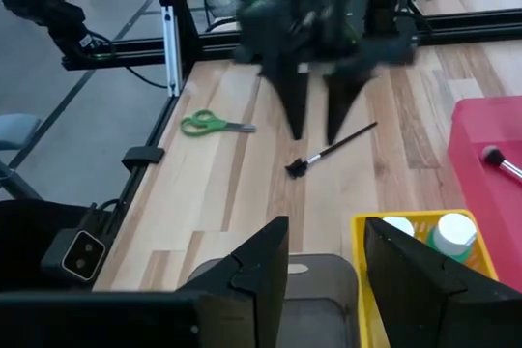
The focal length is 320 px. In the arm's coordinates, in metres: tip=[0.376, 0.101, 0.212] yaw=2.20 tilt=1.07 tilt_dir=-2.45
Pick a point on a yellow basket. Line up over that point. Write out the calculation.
Yellow basket: at (423, 218)
Spot straight below the gripper: below the picture
Offset right in the picture ≈ 0.090 m
Offset up in the picture ≈ 0.106 m
Picture right, in the arm's axes = (cos(yaw), sin(yaw)) = (cos(2.20), sin(2.20)) = (-0.589, 0.808)
Picture up, in the arm's axes = (-sin(yaw), cos(yaw)) = (-0.808, -0.589)
Move = offset right · picture right + offset up · picture up = 0.090 · (-0.589, 0.808) + 0.106 · (-0.808, -0.589) = (-0.139, 0.010) m
Target = tip + move = (0.376, 0.101) + (-0.139, 0.010) = (0.237, 0.111) m
Length of the move = √((-0.139)² + 0.010²) = 0.139 m
Lined up before the move (within 0.02 m)? 0.139 ≥ 0.02, so no
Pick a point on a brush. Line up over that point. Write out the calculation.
Brush: at (494, 159)
Spot straight below the gripper: below the picture
Offset right in the picture ≈ 0.206 m
Offset up in the picture ≈ 0.206 m
Picture right, in the arm's axes = (cos(yaw), sin(yaw)) = (cos(2.20), sin(2.20)) = (-0.589, 0.808)
Picture up, in the arm's axes = (-sin(yaw), cos(yaw)) = (-0.808, -0.589)
Move = offset right · picture right + offset up · picture up = 0.206 · (-0.589, 0.808) + 0.206 · (-0.808, -0.589) = (-0.288, 0.045) m
Target = tip + move = (0.376, 0.101) + (-0.288, 0.045) = (0.088, 0.146) m
Length of the move = √((-0.288)² + 0.045²) = 0.291 m
Lined up before the move (within 0.02 m)? 0.291 ≥ 0.02, so no
